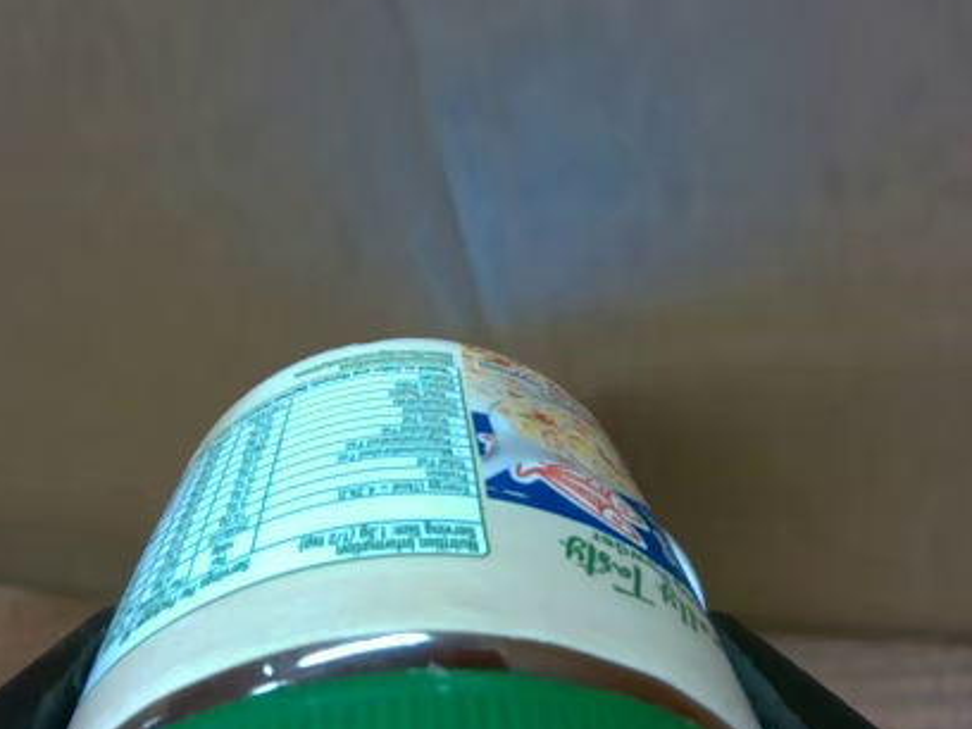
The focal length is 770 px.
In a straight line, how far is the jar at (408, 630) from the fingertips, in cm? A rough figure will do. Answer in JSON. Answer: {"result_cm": 3}
